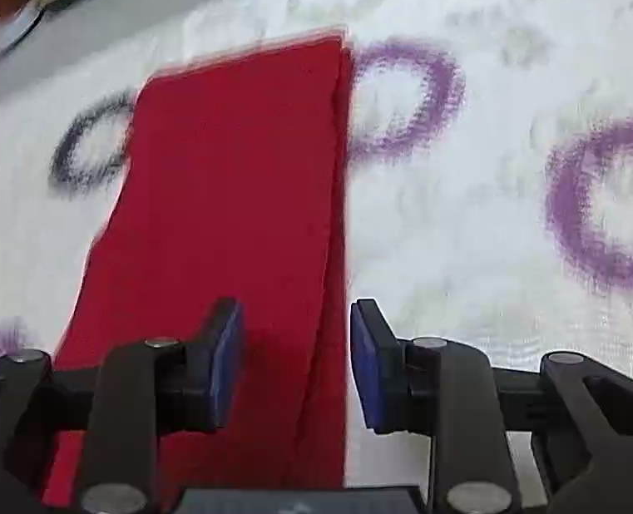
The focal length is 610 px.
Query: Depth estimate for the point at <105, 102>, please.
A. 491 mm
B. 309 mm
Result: B. 309 mm
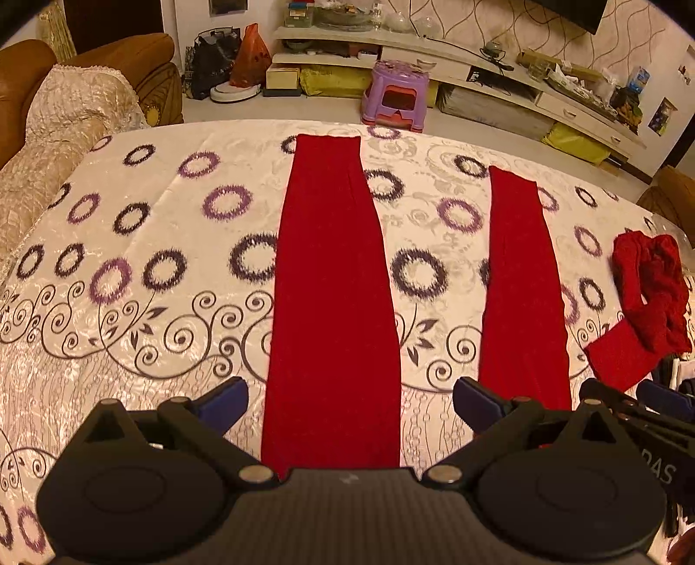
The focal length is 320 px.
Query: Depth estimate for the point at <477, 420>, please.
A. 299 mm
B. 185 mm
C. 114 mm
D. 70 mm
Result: C. 114 mm
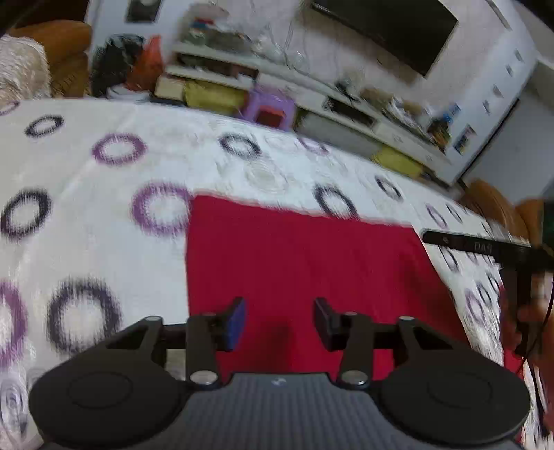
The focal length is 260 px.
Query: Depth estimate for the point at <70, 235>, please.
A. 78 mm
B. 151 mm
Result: B. 151 mm
